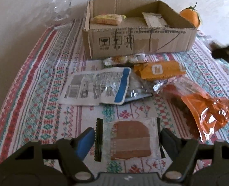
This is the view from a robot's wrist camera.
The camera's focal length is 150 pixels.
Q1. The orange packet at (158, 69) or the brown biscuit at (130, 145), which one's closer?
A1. the brown biscuit

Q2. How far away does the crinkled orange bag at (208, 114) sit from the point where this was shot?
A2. 19.5 centimeters

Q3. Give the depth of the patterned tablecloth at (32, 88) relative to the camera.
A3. 26.7 centimeters

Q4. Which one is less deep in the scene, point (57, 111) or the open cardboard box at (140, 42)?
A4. point (57, 111)

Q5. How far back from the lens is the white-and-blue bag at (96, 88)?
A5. 24.0 centimeters

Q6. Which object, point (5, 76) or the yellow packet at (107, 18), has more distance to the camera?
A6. point (5, 76)

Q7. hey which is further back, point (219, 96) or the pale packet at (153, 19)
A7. the pale packet at (153, 19)

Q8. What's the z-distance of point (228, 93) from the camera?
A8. 24.8 centimeters

